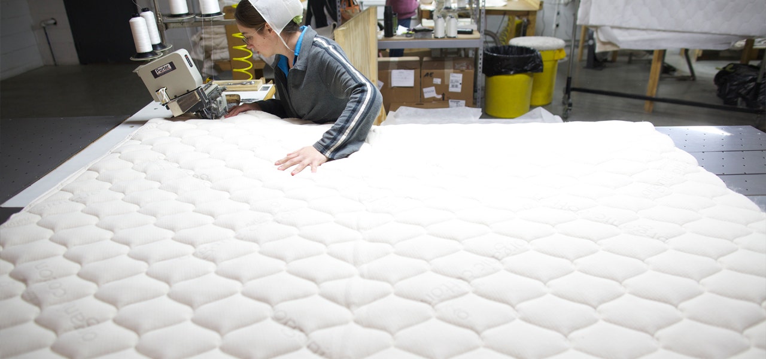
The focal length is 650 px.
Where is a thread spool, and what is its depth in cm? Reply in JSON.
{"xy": [142, 39], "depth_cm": 342.6}
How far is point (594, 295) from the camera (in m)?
2.343
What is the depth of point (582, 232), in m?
2.564
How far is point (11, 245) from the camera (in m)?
2.571
